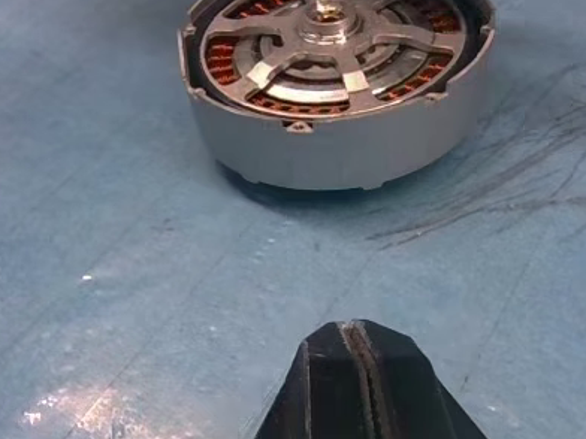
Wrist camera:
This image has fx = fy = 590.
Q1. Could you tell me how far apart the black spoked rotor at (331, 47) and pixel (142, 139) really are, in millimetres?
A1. It's about 77 mm.

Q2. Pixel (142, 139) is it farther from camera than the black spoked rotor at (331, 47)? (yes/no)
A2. Yes

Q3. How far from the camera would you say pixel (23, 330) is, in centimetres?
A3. It's 16.1 cm away.

